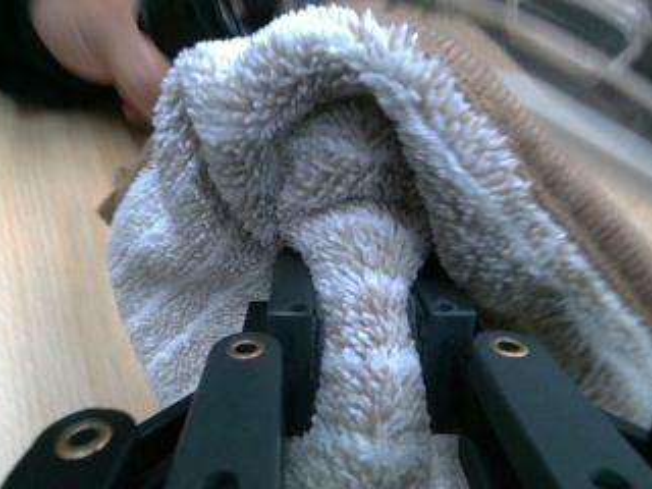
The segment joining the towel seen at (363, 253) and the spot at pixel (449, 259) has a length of 17mm.
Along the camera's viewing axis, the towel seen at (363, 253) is 81mm out.
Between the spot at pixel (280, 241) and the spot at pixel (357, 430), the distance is 40mm.
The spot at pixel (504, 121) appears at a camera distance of 77mm.
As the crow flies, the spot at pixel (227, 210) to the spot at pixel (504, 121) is 55mm.
